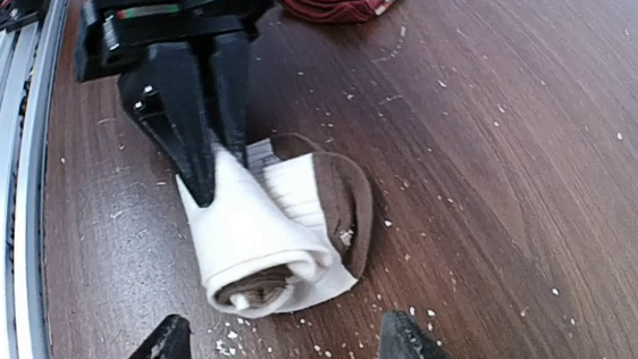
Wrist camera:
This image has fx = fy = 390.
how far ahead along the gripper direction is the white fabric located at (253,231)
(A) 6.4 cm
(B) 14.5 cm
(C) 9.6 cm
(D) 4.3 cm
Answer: A
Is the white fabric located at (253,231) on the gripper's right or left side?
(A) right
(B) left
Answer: B
